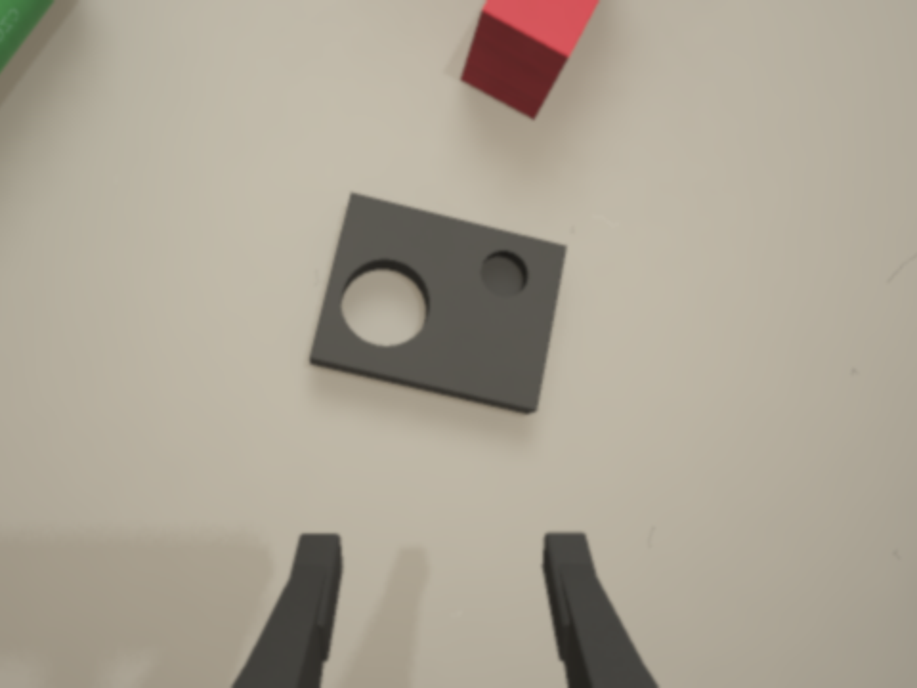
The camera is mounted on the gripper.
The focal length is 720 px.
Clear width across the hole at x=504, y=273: 0.7 inches
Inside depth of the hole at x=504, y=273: 0.3 inches
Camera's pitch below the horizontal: 76 degrees
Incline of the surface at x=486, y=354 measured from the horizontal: 0 degrees
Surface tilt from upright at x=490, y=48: 0 degrees
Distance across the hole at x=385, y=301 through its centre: 1.2 inches
